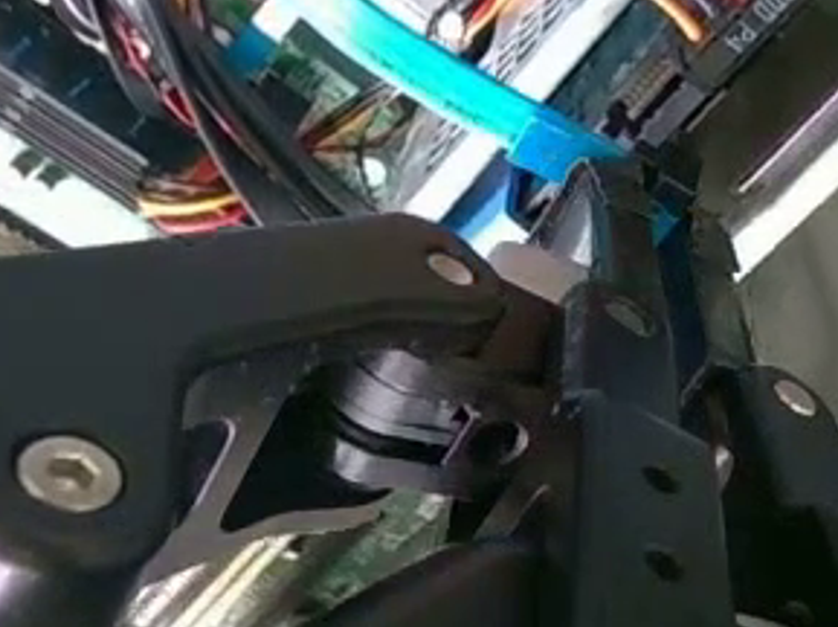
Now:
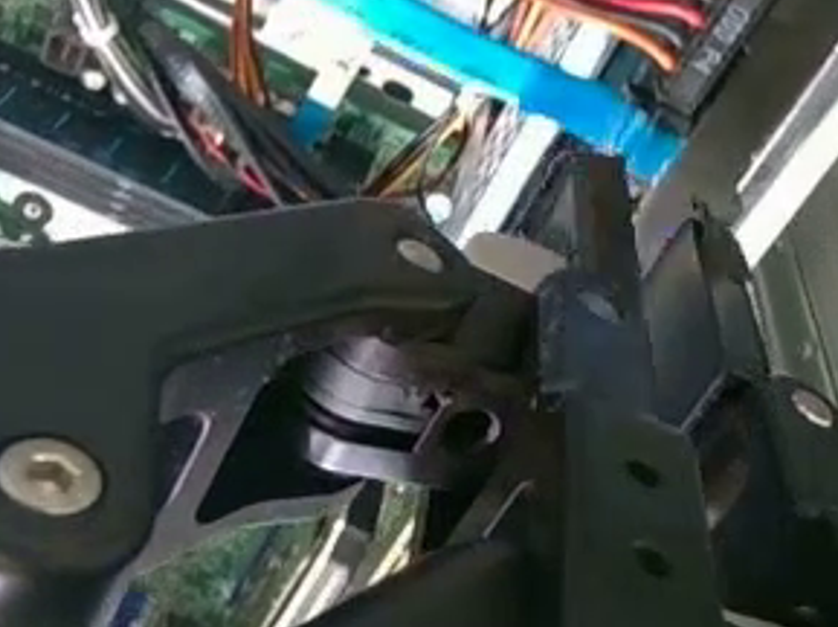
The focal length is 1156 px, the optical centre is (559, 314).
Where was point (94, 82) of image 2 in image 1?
out of view
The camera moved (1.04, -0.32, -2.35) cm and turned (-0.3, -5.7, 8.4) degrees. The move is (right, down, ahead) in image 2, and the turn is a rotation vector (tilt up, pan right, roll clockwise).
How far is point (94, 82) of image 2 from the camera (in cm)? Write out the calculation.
Match in image 1: out of view, so can't triangulate
Depth by eye ≈ 31.4 cm
